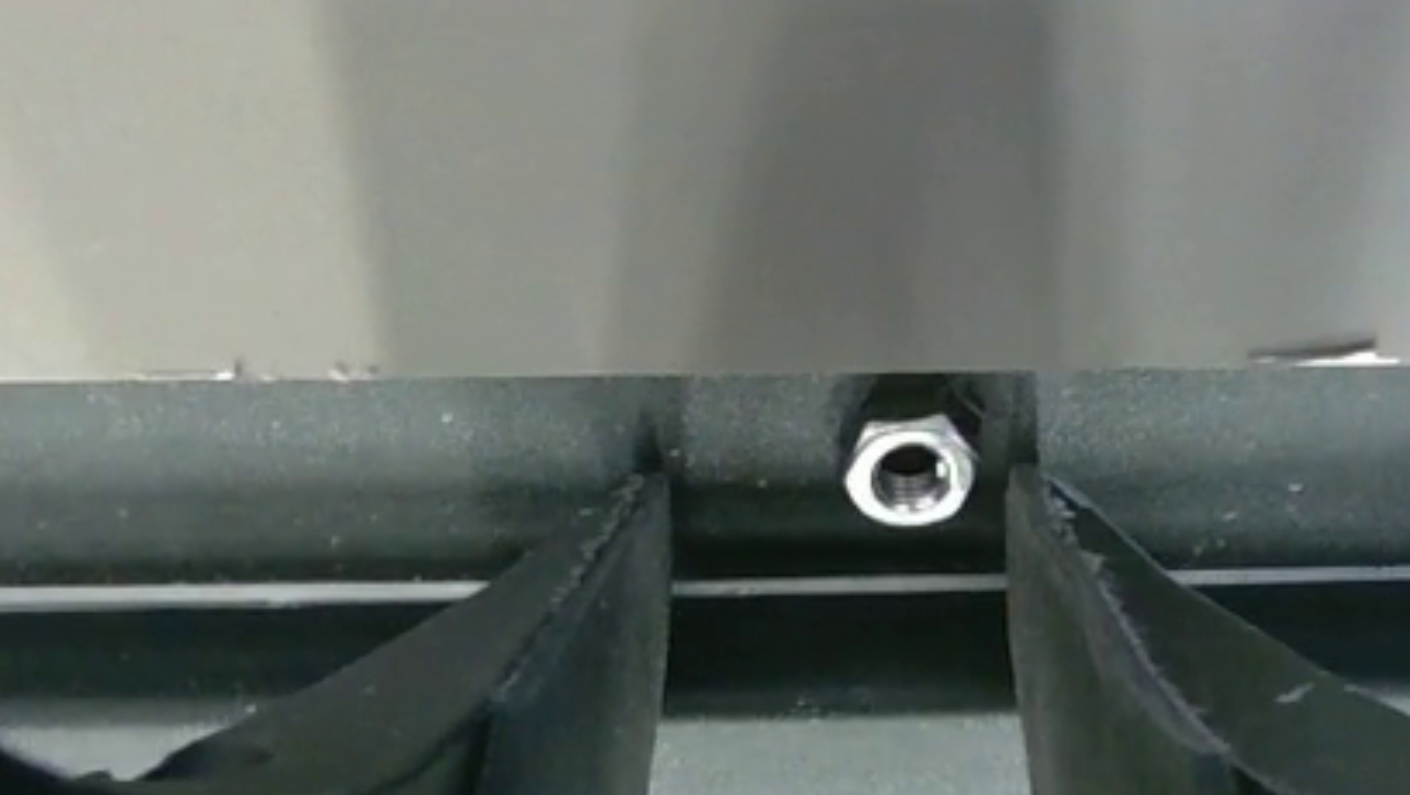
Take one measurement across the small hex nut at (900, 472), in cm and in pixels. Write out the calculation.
Real size ≈ 1.4 cm
Opposite edges: (844, 479), (974, 465)
Size in the image = √((974 − 844)² + (479 − 465)²) = 131 px
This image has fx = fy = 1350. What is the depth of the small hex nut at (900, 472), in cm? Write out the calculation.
Depth = focal length × real size ÷ size in the image = 1350 × 1.4 ÷ 131 = 14.4 cm
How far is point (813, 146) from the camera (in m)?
0.112
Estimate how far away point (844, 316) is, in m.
0.120
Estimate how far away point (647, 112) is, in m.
0.110
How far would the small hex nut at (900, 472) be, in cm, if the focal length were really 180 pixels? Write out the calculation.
Depth = focal length × real size ÷ size in the image = 180 × 1.4 ÷ 131 = 1.9 cm
